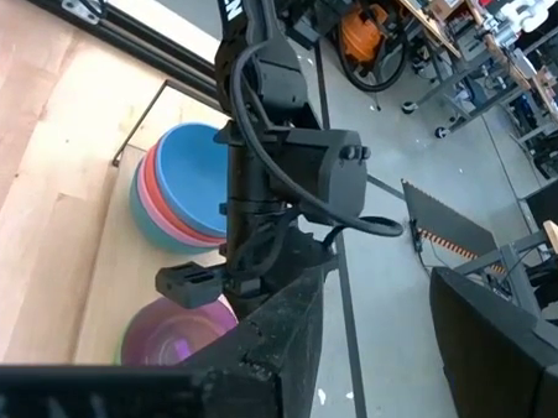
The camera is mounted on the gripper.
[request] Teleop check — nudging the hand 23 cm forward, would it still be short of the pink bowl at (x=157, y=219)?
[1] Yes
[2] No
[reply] 1
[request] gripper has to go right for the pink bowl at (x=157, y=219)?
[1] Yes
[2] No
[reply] 2
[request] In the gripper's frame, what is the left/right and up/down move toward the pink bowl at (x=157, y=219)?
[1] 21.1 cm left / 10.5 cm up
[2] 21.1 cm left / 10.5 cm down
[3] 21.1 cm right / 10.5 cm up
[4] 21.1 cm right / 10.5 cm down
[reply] 2
